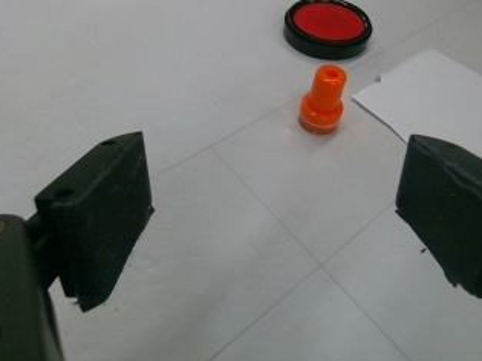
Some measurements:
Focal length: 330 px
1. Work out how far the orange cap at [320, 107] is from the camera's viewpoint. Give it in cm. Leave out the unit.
19.0
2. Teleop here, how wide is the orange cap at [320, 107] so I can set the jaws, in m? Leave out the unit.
0.021
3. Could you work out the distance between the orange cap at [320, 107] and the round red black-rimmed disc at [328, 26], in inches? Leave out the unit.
3.8
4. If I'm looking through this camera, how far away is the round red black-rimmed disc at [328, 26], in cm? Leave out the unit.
24.9
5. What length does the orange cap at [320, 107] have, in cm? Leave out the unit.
3.9
